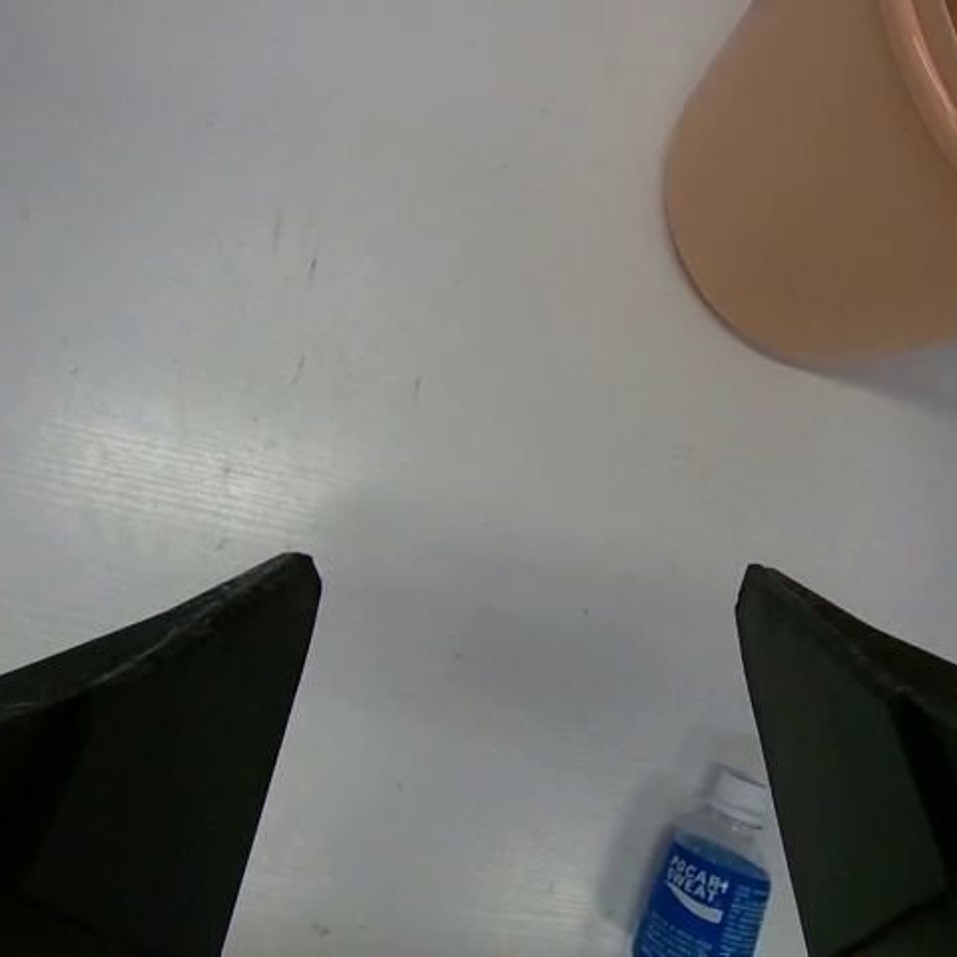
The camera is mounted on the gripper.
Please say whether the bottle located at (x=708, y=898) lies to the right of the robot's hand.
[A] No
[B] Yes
[B] Yes
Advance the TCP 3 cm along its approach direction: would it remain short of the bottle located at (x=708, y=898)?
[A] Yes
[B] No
[B] No
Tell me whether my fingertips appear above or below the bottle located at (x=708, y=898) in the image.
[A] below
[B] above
[B] above
